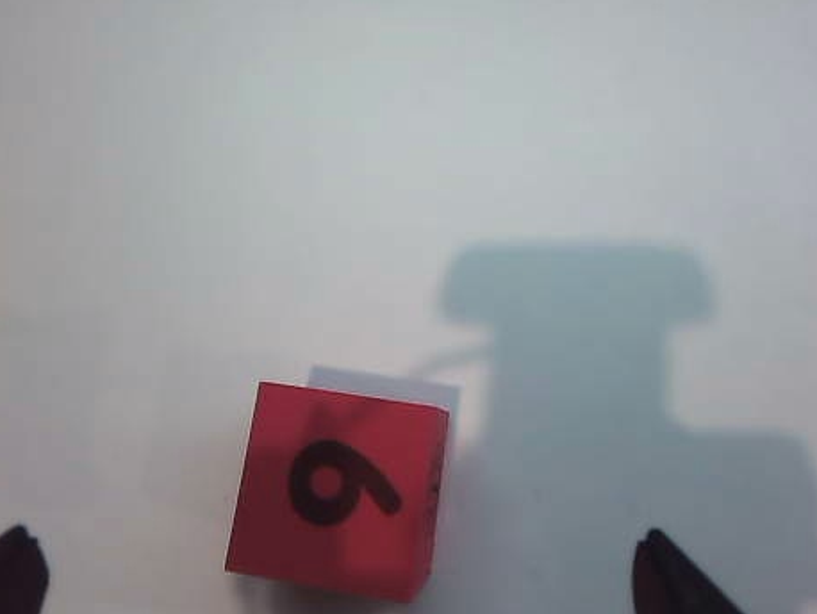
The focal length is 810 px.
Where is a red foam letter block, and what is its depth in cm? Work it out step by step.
Location: (339, 495)
Edge pixels: (324, 588), (356, 394)
Apparent size = √((356 − 324)² + (588 − 394)²) = 197 px
Physical size ≈ 5.0 cm
Depth = focal length × physical size / apparent size = 810 × 5.0 / 197 = 20.6 cm
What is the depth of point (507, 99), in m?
0.297
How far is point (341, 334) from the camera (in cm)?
28.1
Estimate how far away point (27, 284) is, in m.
0.299
